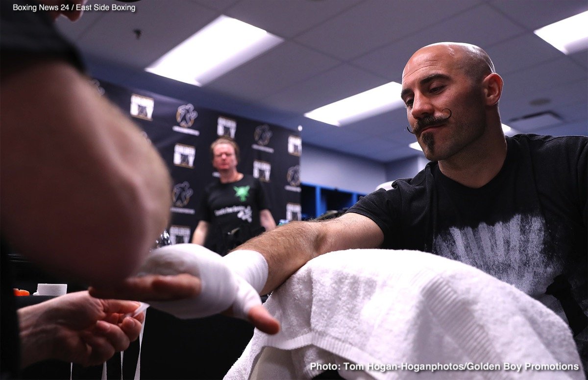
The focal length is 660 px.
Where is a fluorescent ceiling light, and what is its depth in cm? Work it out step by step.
Position in the image: (213, 52)
Opposite edges: (146, 70), (272, 34)
Size in the image = sqrt((272 - 146)^2 + (70 - 34)^2) = 131 px
True size: about 87.3 cm
Distance = focal length * true size / size in the image = 660 * 87.3 / 131 = 439.8 cm
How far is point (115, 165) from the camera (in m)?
0.888
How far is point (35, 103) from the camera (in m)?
0.861
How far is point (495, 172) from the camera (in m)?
1.705
